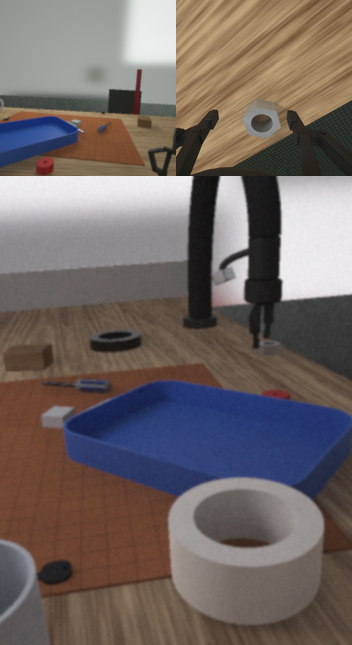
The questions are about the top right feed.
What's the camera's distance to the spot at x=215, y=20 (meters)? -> around 0.121 meters
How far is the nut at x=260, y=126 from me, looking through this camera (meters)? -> around 0.155 meters
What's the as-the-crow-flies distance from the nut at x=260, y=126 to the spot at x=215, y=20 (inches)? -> around 5.0 inches
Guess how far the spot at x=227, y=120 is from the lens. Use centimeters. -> around 16.4 centimeters
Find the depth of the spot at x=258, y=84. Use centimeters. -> around 14.6 centimeters
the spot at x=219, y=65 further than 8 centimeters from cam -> yes
